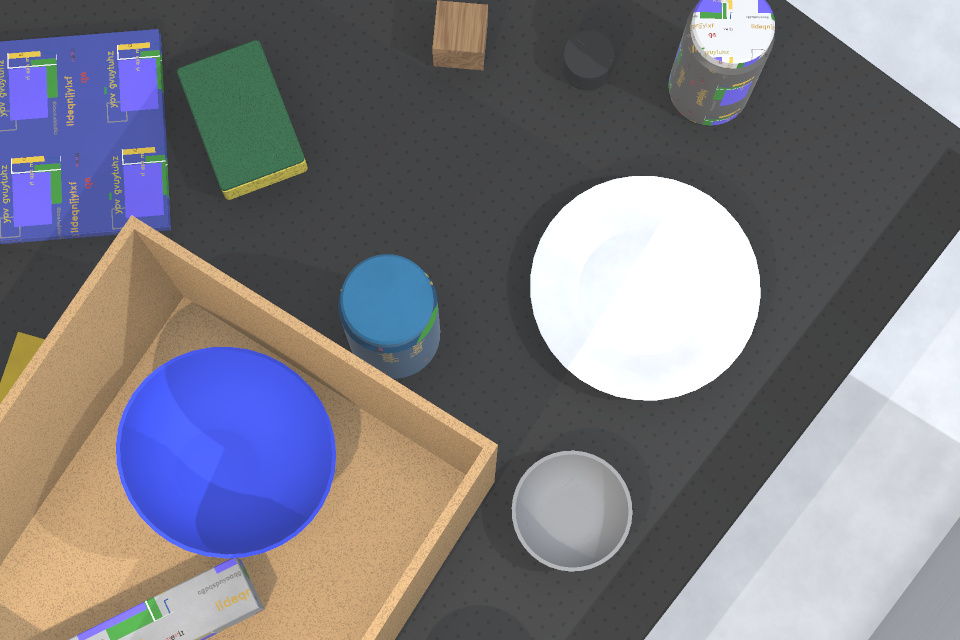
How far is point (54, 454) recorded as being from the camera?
137.7 cm

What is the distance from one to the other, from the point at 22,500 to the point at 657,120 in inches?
23.36

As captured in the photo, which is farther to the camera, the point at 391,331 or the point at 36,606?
the point at 36,606

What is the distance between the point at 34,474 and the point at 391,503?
0.905ft

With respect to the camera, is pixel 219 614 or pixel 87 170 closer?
pixel 219 614

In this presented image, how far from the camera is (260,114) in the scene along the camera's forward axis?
1.46m

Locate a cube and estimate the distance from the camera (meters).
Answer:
(460, 35), 1.463 meters

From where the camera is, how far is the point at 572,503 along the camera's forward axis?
1.42 meters

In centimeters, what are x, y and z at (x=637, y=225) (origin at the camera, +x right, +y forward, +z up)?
(12.9, 146.9, 7.7)

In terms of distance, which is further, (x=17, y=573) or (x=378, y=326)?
(x=17, y=573)

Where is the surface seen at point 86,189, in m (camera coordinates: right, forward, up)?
(-0.321, 1.467, 0.106)

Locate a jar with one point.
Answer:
[720, 58]

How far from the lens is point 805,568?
2204 millimetres

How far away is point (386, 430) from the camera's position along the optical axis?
1436 millimetres

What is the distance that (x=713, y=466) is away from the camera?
1.43 m

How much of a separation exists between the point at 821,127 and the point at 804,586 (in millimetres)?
866

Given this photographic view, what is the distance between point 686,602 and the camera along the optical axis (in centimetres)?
219.5

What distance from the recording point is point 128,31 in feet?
4.90

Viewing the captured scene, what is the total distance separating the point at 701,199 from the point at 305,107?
1.101 ft
